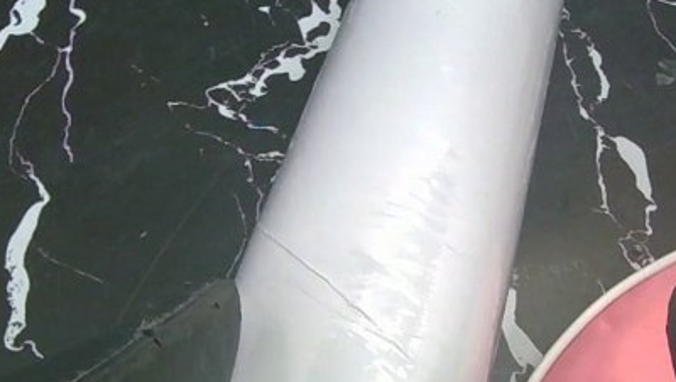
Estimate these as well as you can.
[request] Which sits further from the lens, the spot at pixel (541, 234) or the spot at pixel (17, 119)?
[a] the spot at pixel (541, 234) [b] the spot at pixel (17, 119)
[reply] [b] the spot at pixel (17, 119)
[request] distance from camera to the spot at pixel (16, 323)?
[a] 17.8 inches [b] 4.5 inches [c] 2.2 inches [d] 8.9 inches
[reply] [d] 8.9 inches
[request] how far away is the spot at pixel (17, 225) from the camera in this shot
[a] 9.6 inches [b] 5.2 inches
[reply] [a] 9.6 inches
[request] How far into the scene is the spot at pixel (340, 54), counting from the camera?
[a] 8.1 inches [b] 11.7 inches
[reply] [a] 8.1 inches
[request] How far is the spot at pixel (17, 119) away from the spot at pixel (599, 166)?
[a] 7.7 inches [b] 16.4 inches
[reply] [a] 7.7 inches
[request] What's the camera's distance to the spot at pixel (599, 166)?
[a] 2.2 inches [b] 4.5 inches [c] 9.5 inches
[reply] [c] 9.5 inches
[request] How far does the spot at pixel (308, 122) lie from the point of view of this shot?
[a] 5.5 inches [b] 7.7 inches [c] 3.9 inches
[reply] [b] 7.7 inches
